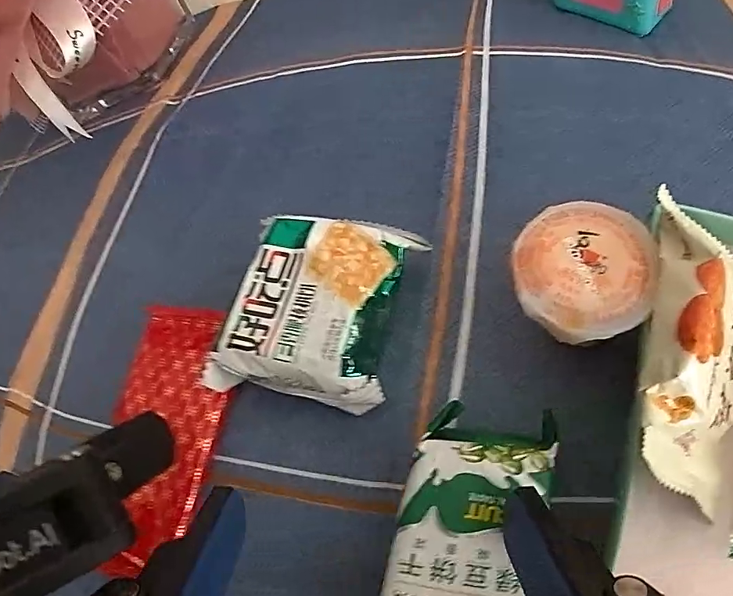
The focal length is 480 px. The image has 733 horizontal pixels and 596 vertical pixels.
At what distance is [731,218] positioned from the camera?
13.1cm

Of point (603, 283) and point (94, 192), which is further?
point (94, 192)

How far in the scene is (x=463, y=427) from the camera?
0.505 feet

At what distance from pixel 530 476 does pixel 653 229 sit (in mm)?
88

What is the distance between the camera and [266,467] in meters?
0.164

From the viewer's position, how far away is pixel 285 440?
0.168 meters

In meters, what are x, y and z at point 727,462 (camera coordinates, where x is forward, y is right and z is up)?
(0.118, 0.119, -0.049)

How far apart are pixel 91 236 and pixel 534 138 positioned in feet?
0.832

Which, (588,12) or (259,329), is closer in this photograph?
(259,329)

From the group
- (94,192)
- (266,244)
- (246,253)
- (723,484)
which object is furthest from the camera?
(94,192)

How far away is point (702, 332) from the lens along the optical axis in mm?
101

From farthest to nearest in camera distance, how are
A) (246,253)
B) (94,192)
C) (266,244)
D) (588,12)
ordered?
1. (94,192)
2. (588,12)
3. (246,253)
4. (266,244)

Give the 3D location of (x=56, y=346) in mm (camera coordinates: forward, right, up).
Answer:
(227, -173, -21)

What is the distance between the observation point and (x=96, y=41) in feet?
0.766

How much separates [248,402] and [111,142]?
25.7cm

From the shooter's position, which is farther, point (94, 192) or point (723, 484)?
point (94, 192)

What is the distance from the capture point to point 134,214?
256 mm

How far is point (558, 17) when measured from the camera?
0.832 feet

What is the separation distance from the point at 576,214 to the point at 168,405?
0.547ft

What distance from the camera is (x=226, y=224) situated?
0.747ft

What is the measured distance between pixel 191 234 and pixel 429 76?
0.151 metres

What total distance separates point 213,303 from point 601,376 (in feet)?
0.525

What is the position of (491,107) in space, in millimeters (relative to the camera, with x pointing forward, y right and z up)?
(219, 60, 95)
